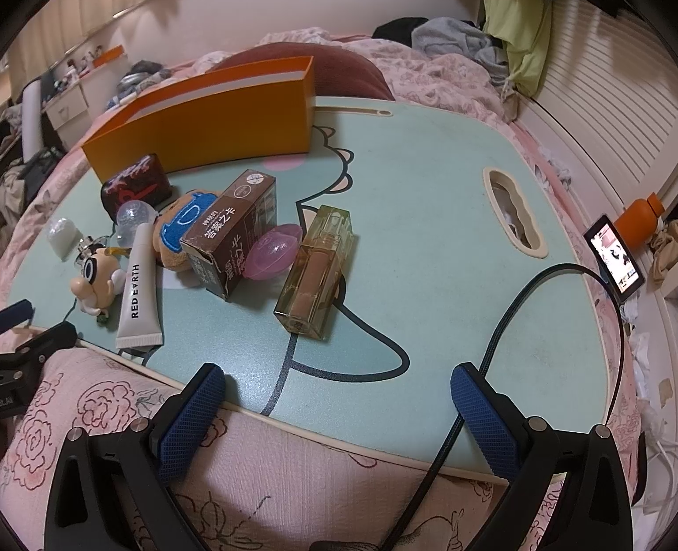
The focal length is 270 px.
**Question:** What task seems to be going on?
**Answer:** The grippers seem to be about to pick up or sort small items on a table.

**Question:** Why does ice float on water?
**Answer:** Ice floats because it is less dense than liquid water.

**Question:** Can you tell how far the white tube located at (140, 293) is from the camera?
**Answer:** The camera is 120 mm from the white tube located at (140, 293).

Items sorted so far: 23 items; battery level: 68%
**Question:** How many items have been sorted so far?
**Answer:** So far, 23 items have been sorted.

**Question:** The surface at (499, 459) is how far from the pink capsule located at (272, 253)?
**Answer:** That's roughly 121 mm.

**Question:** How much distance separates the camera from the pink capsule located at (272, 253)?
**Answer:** It's 121 mm away.

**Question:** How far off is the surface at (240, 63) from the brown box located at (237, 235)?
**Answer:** Estimated: 359 mm.

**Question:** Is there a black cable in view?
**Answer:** Yes, there is.

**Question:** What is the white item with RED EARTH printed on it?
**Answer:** It is a squeeze tube labelled RED EARTH.

